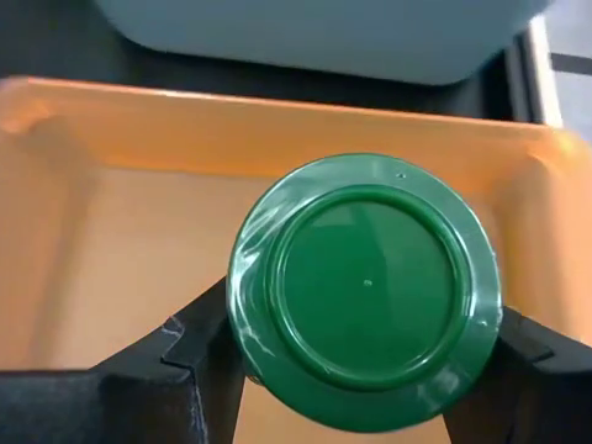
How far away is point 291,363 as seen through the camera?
63 mm

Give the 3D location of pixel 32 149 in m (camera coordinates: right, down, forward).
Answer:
(-0.114, -0.031, 0.173)

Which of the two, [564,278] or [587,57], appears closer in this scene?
[564,278]

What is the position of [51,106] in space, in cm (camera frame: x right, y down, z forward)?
(-10.2, -4.8, 16.6)

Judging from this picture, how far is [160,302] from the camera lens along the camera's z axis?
0.682 ft

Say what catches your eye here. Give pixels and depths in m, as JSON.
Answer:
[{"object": "green cap", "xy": [279, 369], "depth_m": 0.063}, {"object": "green-capped jar", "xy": [366, 290], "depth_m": 0.064}]

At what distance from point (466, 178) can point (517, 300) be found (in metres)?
0.074

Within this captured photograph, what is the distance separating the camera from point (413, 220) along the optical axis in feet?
0.219

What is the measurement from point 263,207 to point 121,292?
168 mm

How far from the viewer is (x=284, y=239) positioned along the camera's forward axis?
6.5 centimetres

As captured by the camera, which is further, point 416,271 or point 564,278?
point 564,278

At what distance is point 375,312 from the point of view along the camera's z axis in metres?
0.063

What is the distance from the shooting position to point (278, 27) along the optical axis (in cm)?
19.9

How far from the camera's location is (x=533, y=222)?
21.3 cm

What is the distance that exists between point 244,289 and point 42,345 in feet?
0.578

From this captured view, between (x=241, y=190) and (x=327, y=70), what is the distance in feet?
0.290

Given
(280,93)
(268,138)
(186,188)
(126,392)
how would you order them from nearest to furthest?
(126,392) < (268,138) < (186,188) < (280,93)

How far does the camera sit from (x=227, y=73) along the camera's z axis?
25.2 cm
